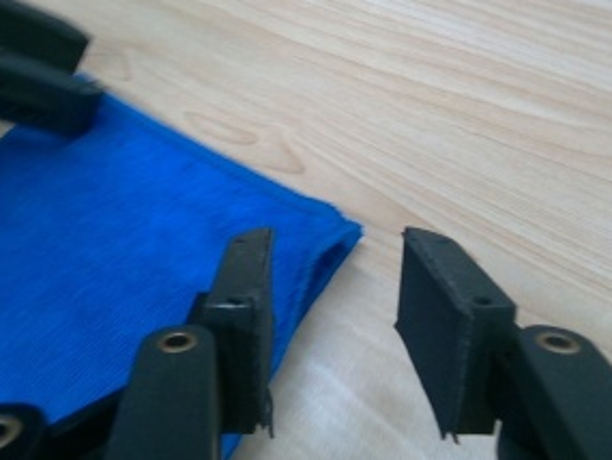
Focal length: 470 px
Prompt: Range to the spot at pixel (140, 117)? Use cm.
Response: around 19.4 centimeters

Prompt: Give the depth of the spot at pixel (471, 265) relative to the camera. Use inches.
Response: around 3.3 inches

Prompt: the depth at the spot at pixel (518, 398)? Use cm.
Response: around 6.5 centimeters

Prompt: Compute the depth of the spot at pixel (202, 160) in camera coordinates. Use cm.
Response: around 18.3 centimeters

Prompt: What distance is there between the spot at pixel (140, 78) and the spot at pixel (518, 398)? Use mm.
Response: around 208 millimeters

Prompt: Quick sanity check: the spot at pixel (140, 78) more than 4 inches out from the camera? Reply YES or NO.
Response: YES

